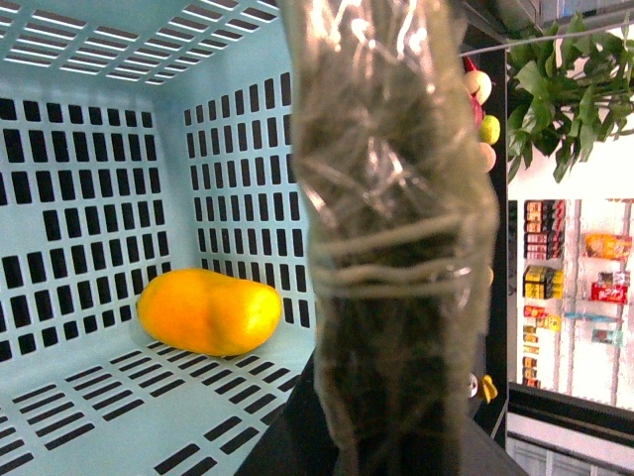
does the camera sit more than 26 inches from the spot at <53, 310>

no

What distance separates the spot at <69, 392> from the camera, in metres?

0.262 metres

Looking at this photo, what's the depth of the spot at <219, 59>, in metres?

0.283 metres

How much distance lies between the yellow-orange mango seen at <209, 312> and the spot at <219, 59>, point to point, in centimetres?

18.4 centimetres

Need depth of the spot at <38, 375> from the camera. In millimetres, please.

273 millimetres

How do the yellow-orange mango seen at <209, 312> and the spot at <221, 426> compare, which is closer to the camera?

the spot at <221, 426>

